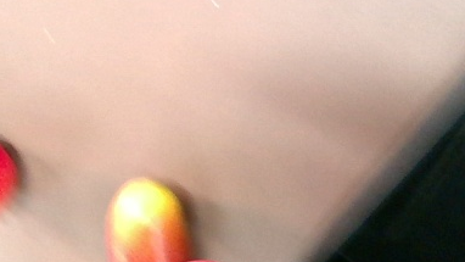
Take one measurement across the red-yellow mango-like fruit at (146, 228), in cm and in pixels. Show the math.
True size: about 6.7 cm
Edge pixels: (106, 240), (186, 218)
Size in the image = sqrt((186 - 106)^2 + (240 - 218)^2) = 83 px
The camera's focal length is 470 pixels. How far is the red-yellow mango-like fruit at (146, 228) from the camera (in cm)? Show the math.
Distance from the camera = focal length * true size / size in the image = 470 * 6.7 / 83 = 37.9 cm
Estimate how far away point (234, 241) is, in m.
0.38
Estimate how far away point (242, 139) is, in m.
0.35
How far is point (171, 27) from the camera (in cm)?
33.9
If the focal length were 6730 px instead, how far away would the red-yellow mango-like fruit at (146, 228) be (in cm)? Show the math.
Distance from the camera = focal length * true size / size in the image = 6730 * 6.7 / 83 = 543.3 cm
